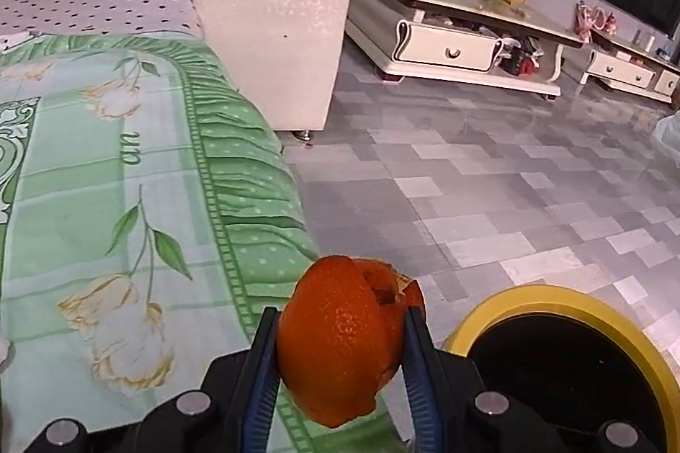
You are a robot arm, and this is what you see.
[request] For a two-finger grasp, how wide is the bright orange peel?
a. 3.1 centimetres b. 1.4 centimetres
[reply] a
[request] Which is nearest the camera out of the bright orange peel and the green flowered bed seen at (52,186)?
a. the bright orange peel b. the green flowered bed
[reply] a
